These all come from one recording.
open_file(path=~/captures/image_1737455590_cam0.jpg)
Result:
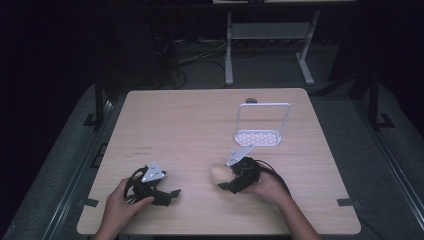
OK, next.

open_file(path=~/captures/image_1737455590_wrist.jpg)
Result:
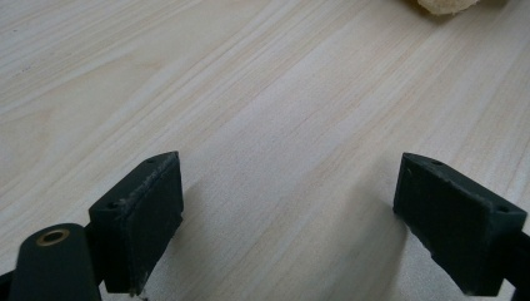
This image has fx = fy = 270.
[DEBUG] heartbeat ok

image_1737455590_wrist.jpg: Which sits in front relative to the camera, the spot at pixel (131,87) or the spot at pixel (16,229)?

the spot at pixel (16,229)

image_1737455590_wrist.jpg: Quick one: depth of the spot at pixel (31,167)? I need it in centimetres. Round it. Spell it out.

twelve centimetres

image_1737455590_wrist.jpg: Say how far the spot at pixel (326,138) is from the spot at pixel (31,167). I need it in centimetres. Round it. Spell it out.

thirteen centimetres

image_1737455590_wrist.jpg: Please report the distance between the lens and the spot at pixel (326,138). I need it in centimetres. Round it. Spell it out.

twelve centimetres

